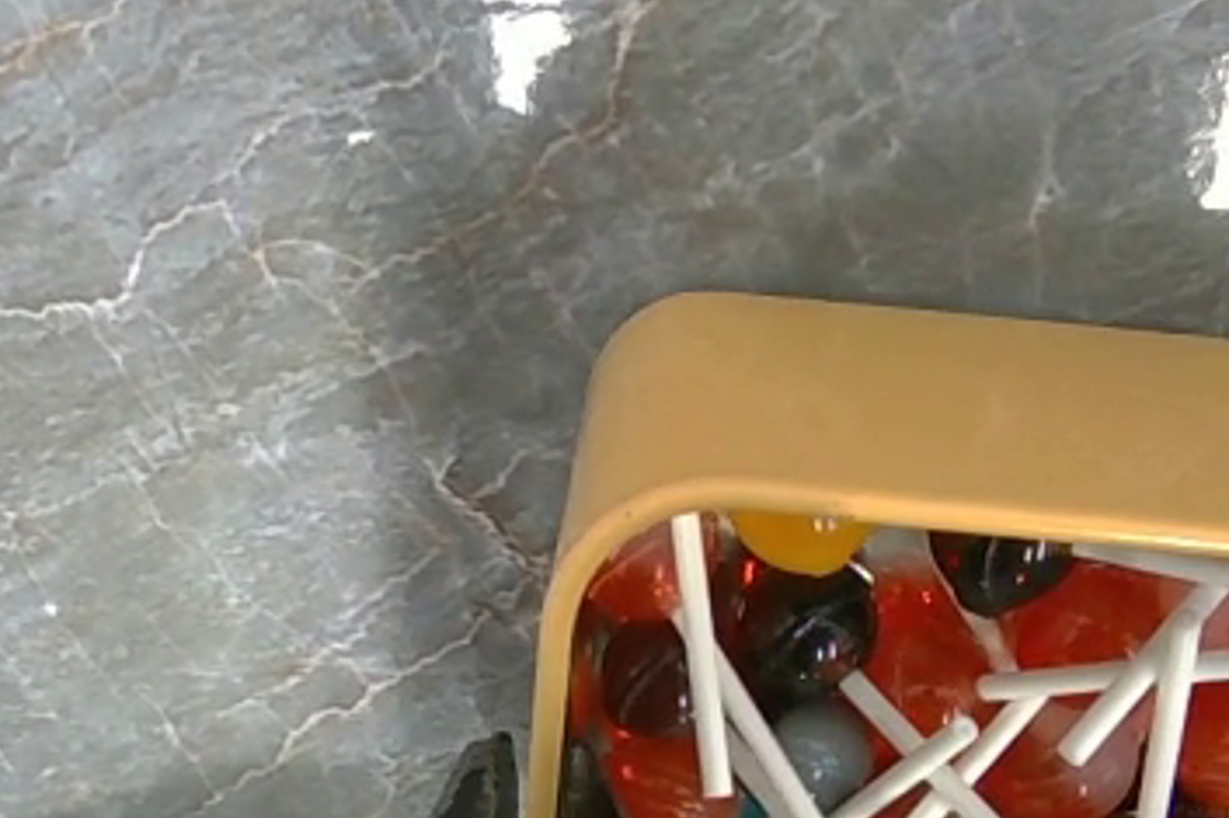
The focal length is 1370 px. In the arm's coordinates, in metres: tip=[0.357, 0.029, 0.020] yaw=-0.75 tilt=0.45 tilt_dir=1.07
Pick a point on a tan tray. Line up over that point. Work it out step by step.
Tan tray: pixel (781, 405)
Spot straight below the gripper: (545, 729)
Error right in the image ≈ 0.022 m
Error up in the image ≈ 0.048 m
Image right, in the arm's axes = (cos(yaw), sin(yaw)) = (cos(-0.75), sin(-0.75)) = (0.732, -0.682)
Image up, in the arm's axes = (-sin(yaw), cos(yaw)) = (0.682, 0.732)
Move = error right * image right + error up * image up = 0.022 * (0.732, -0.682) + 0.048 * (0.682, 0.732) = (0.049, 0.020) m
New position = tip + move = (0.357, 0.029) + (0.049, 0.020) = (0.406, 0.049) m
Distance to move = sqrt(0.049^2 + 0.020^2) = 0.053 m
Lined up before moving (within 0.02 m)? 0.053 >= 0.02, so no
